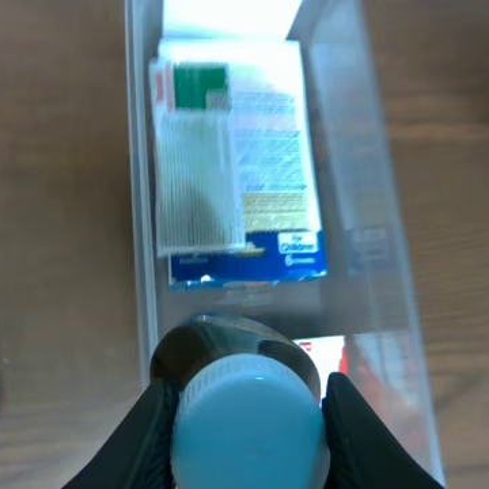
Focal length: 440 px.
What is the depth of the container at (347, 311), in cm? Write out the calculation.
Real size ≈ 20.0 cm
Opposite edges: (134, 249), (404, 234)
Apparent size = √((404 − 134)² + (249 − 234)²) = 270 px
Depth = focal length × real size / apparent size = 440 × 20.0 / 270 = 32.6 cm
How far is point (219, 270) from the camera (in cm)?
26.8
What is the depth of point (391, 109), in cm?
36.0
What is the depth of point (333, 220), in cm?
32.7
